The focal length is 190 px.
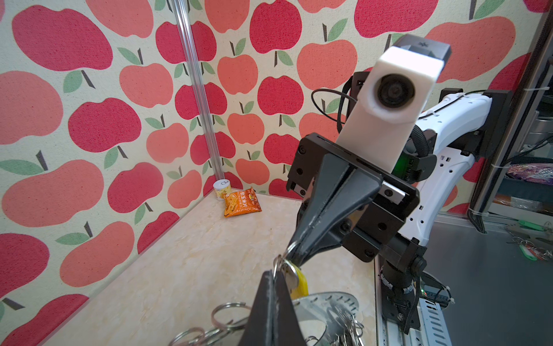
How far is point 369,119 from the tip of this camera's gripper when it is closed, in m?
0.123

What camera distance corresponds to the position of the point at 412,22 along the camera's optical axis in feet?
1.662

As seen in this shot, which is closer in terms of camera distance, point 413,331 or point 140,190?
point 413,331

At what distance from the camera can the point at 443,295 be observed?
0.448m

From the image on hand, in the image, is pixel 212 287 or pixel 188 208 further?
pixel 188 208

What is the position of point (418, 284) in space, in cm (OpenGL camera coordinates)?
(34.8, -25.4, -45.8)

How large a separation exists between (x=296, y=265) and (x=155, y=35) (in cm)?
87.1

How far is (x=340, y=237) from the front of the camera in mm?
158

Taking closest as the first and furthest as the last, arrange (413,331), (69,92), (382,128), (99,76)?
(382,128)
(413,331)
(69,92)
(99,76)

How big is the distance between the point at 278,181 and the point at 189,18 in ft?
2.339

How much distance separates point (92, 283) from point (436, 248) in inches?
39.52

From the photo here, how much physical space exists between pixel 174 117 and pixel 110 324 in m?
0.629

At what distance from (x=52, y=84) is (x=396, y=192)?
29.18 inches

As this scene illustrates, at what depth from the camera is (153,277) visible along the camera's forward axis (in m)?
0.573

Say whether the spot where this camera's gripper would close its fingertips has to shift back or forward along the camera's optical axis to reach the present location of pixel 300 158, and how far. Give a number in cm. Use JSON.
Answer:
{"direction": "forward", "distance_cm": 8.5}

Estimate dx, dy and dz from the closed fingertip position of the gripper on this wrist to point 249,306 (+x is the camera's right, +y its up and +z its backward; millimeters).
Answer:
(-53, -253, -366)

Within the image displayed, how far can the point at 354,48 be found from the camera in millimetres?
577

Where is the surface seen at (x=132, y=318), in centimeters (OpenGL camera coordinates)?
(-34.7, -34.6, -48.2)

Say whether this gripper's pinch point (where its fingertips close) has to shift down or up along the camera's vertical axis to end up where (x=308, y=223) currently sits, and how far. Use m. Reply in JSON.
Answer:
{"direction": "up", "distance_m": 0.020}

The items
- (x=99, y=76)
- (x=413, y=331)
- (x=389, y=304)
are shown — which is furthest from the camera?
(x=99, y=76)

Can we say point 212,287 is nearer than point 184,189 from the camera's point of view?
Yes

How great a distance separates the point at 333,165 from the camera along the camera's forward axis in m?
0.148

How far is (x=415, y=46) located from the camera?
0.112 metres

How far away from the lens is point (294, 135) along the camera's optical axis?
0.773m

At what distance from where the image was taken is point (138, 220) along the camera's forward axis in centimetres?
67.6

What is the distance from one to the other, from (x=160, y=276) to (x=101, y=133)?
429 millimetres

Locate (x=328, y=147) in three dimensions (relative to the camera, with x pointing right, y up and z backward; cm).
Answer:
(4.8, 1.8, -16.5)
